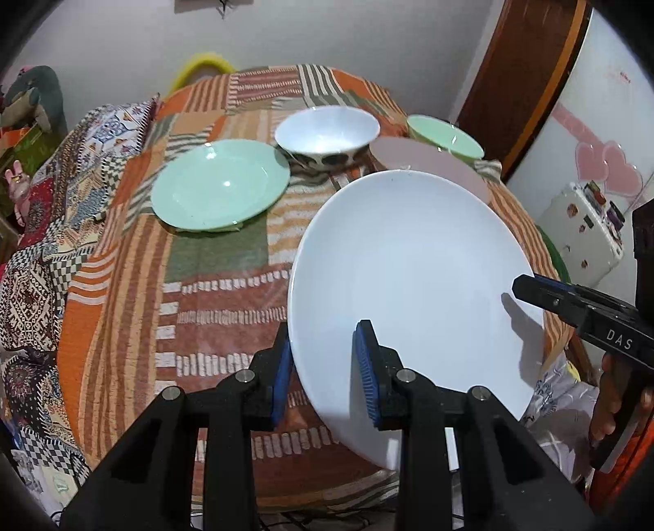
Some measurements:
Tell me whether the green plate at <220, 188> is closer to the camera than the patchwork cloth at <204, 307>. Answer yes or no.
Answer:
No
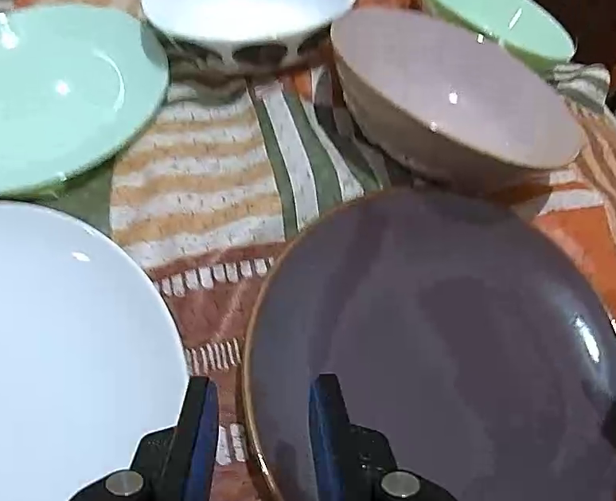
Tell me whether the purple plate at <436, 358> is closer to the camera than the striped cloth at <205, 198>. Answer yes or no.
Answer:
Yes
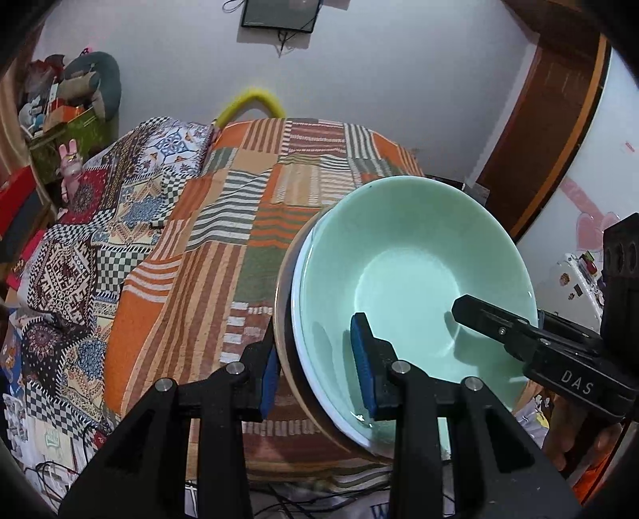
Tell me whether the stacked dishes at <415, 296> is closer to the camera than the spot at pixel <343, 325>. Answer yes or no.
Answer:
No
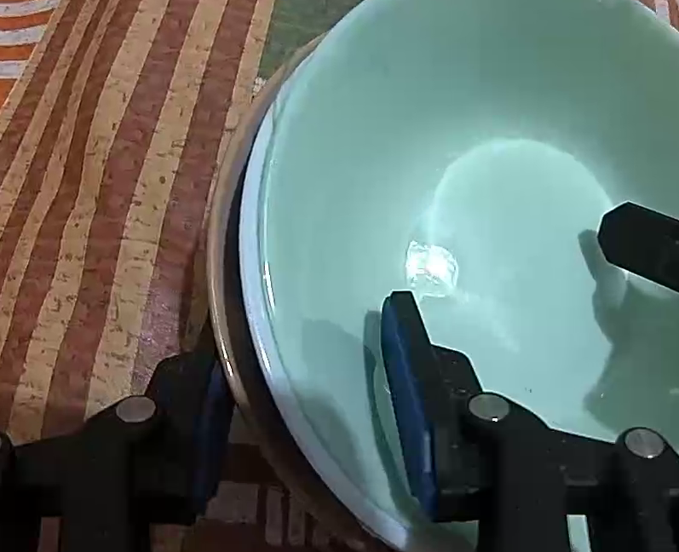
Tell me whether the spot at pixel <418, 25> is closer to the camera than the spot at pixel <216, 20>. Answer yes or no.
Answer:
Yes
